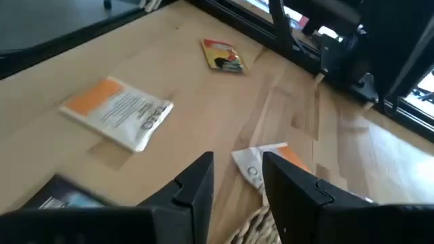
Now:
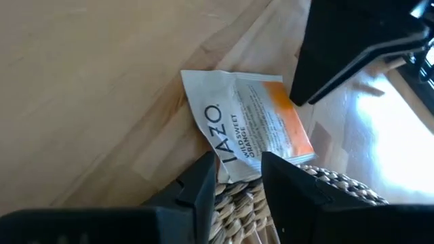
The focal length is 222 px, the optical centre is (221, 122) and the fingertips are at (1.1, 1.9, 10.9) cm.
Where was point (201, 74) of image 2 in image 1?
[241, 151]
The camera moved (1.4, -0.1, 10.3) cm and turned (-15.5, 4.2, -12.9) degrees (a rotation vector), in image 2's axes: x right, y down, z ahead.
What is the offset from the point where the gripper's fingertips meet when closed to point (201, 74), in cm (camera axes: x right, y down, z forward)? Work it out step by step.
In image 1: (241, 151)
Lens distortion: small
Corrected for the turn = (241, 151) rotated by (15.5, -4.2, 12.9) degrees = (225, 93)
Parallax in x = 225 − 201 = 24 px
Pixels from centre = 225 − 221 = 4 px
Depth = (focal length × move right − pixels from centre × move ahead) ÷ parallax = (222 × 1.4 − 4 × 10.3) ÷ 24 = (310.8 − 41.2) ÷ 24 = 269.6 ÷ 24 = 11.2 cm
Right of the camera = (x − centre x) × depth ÷ focal length = (201 − 221) × 11.2 ÷ 222 = -1.0 cm
Down from the camera = (y − centre y) × depth ÷ focal length = (74 − 122) × 11.2 ÷ 222 = -2.4 cm
Offset = (right, down, depth) − fingertips = (-1.0, -2.4, 11.2) − (1.1, 1.9, 10.9) = (-2.1, -4.3, 0.3) cm
Would closing now pinch that exact spot? no
